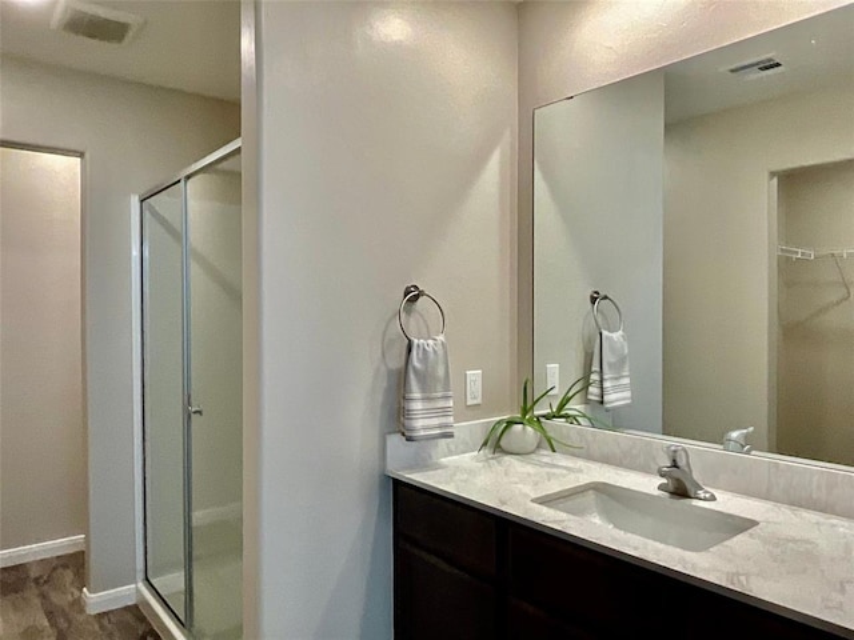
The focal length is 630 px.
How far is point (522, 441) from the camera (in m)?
2.08
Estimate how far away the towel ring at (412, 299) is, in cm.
194.1
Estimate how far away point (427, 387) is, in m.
1.85
